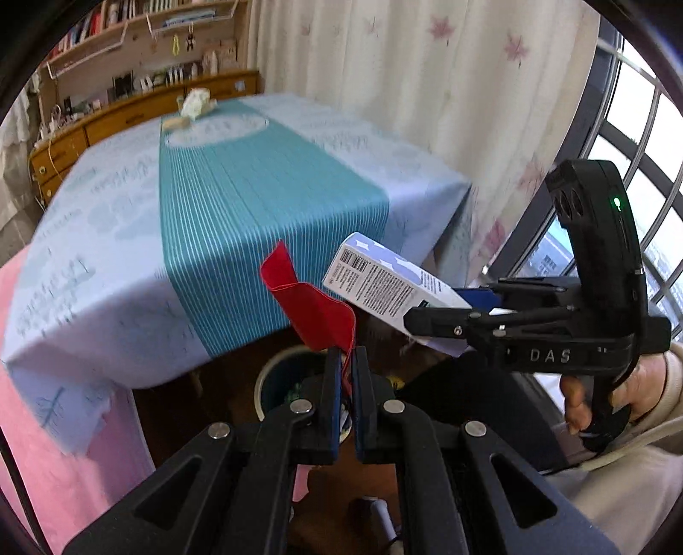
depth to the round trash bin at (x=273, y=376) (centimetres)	56.2
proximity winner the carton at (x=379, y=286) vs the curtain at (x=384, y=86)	carton
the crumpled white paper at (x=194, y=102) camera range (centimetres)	41.1
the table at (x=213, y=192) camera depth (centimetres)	23.9
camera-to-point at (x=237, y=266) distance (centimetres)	21.3
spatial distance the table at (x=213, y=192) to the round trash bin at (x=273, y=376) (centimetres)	43.9
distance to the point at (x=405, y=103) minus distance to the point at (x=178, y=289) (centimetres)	23.8
